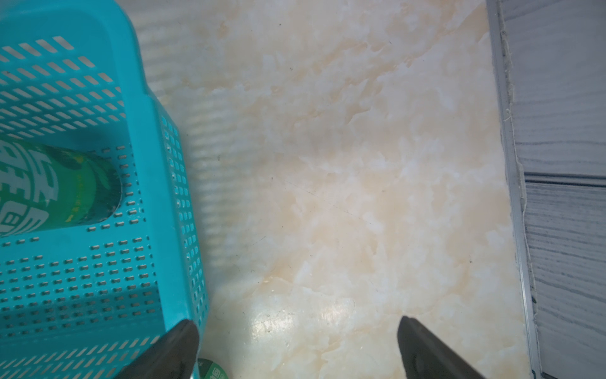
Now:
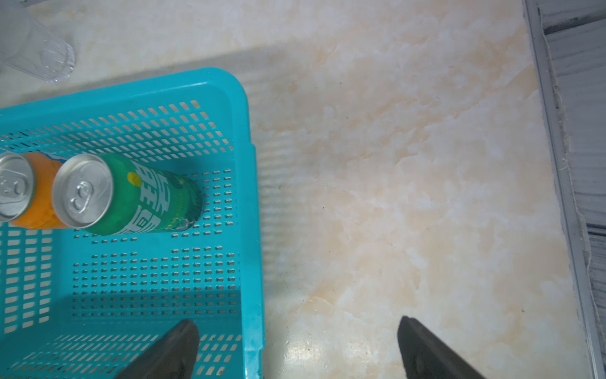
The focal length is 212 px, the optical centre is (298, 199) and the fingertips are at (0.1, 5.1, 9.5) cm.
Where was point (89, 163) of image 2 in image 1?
out of view
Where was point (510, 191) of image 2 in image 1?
[461, 145]
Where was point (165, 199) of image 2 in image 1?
[48, 184]
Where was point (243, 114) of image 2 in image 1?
[130, 55]
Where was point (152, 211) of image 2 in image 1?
[25, 202]
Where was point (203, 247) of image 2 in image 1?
[131, 239]
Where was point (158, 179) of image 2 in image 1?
[31, 157]
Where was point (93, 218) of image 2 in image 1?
out of view
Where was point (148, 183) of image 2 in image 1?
[8, 164]
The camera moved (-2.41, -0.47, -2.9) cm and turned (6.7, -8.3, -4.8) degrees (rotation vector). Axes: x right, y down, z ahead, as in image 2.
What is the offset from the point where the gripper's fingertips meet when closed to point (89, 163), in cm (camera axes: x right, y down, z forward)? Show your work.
Match in image 1: out of view, so can't triangulate
Depth by eye ≈ 16.4 cm
Right of the camera = (x − centre x) × depth ÷ focal length = (89 − 298) × 16.4 ÷ 212 = -16.2 cm
Down from the camera = (y − centre y) × depth ÷ focal length = (163 − 199) × 16.4 ÷ 212 = -2.8 cm
Offset = (right, down, depth) − fingertips = (-16.2, -2.8, 16.4) − (0.1, 5.1, 9.5) = (-16.3, -7.9, 6.9) cm
Would the fingertips close on that exact spot? no
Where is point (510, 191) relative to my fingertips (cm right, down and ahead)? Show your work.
Match in image 1: (461, 145)
Lens distortion: small
Corrected for the turn = (461, 145) rotated by (-6.7, 8.3, 4.8) degrees = (516, 182)
Parallax in y = 182 − 191 = -9 px, too small to triangulate
Depth by eye ≈ 22.0 cm
Right of the camera = (x − centre x) × depth ÷ focal length = (510 − 298) × 22.0 ÷ 212 = 22.0 cm
Down from the camera = (y − centre y) × depth ÷ focal length = (191 − 199) × 22.0 ÷ 212 = -0.8 cm
Offset = (right, down, depth) − fingertips = (22.0, -0.8, 22.0) − (0.1, 5.1, 9.5) = (21.9, -5.9, 12.5) cm
Would the fingertips close on that exact spot? no
